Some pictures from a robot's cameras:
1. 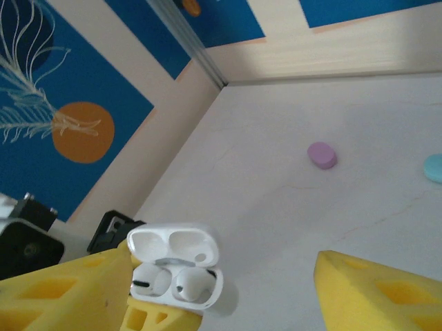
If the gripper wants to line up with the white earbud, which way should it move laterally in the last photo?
left
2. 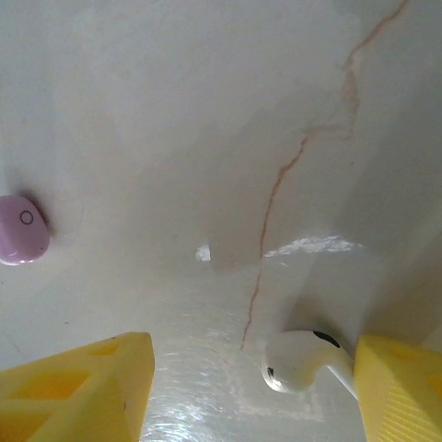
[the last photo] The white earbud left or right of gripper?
right
